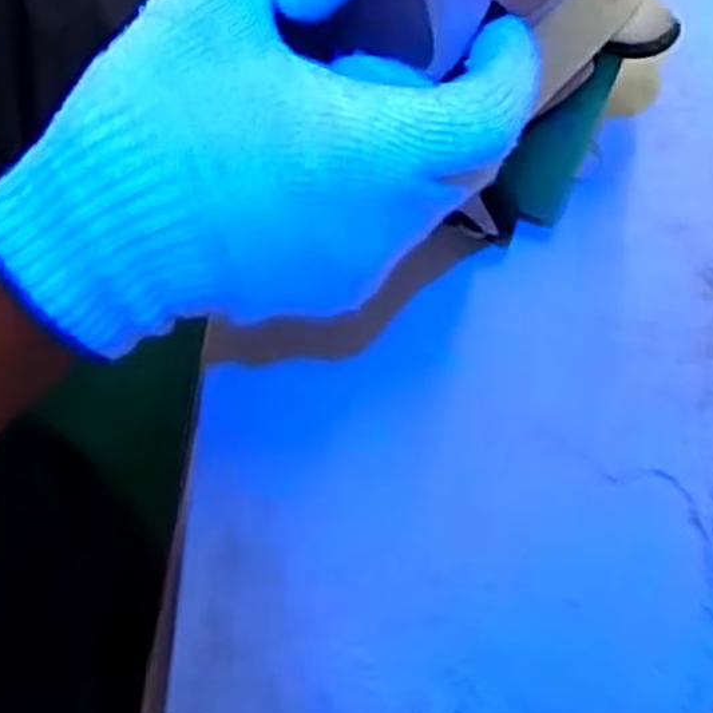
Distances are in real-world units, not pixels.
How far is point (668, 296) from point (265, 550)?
17.3 cm

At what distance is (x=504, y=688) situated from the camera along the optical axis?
0.360 meters

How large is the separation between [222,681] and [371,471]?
0.082 m

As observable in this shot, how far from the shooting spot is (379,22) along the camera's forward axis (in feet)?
1.037

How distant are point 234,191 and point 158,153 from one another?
0.075 ft

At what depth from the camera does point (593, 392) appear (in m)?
0.381

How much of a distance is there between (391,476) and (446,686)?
0.071 m

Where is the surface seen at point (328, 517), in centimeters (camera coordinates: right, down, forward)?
(-0.9, 5.5, 37.6)

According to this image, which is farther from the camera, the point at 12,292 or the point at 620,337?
the point at 620,337

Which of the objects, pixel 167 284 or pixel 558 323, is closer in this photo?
pixel 167 284

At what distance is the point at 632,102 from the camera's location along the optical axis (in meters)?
0.398

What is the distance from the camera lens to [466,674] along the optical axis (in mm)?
364

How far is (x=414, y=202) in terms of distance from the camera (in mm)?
295

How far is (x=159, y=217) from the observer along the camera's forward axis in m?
0.288

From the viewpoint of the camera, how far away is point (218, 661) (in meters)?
0.364

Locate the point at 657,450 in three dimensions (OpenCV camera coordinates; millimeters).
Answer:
(110, 34, 375)

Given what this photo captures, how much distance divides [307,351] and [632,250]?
0.130 meters

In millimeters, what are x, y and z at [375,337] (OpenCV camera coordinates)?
(7, -7, 387)

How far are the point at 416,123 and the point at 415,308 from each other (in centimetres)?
11.6

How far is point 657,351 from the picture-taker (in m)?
0.383
